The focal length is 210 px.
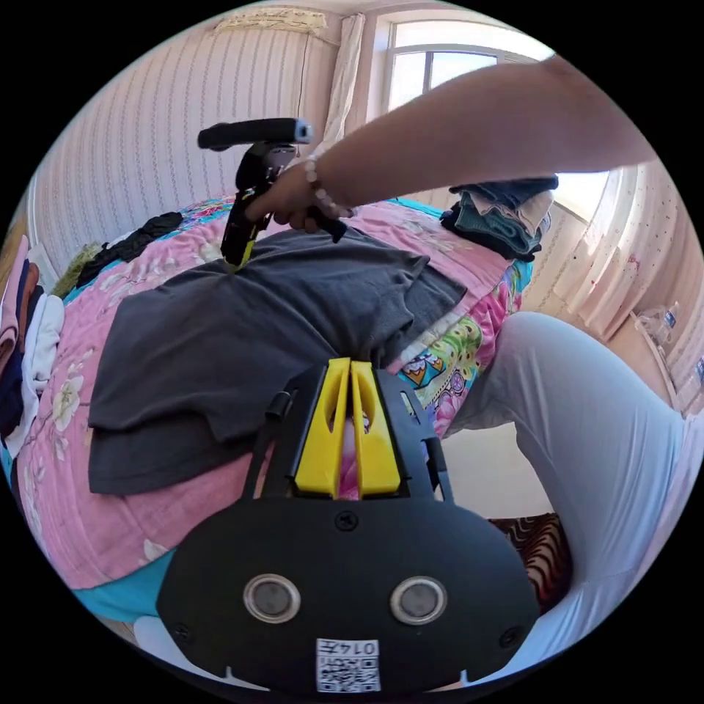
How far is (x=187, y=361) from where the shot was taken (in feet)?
0.515

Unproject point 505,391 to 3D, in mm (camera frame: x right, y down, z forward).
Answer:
(244, 53, 281)

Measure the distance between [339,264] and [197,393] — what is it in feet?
0.788

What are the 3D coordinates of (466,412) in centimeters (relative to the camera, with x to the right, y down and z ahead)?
(23.8, 11.5, 39.6)

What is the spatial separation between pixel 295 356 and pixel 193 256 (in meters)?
0.421

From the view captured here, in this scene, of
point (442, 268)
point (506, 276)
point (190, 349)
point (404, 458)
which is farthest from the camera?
point (506, 276)

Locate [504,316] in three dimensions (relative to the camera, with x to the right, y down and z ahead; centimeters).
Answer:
(28.9, -8.2, 33.3)

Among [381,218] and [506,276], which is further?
[381,218]

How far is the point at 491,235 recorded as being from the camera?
0.440 meters

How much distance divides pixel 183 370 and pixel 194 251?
0.405 metres

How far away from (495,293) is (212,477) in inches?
19.18

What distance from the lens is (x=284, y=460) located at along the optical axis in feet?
0.214

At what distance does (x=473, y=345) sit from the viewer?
271 mm

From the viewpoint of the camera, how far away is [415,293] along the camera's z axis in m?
0.250

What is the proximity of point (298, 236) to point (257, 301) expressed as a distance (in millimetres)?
193

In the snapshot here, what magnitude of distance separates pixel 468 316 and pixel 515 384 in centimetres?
12.9

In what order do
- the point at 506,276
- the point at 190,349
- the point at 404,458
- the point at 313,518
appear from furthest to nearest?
the point at 506,276
the point at 190,349
the point at 404,458
the point at 313,518

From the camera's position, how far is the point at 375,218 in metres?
0.522

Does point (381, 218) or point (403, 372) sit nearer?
point (403, 372)

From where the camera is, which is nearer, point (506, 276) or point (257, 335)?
point (257, 335)

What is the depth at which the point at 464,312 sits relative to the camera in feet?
0.900

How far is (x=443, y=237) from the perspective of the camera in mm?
480

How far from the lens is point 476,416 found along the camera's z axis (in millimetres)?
384
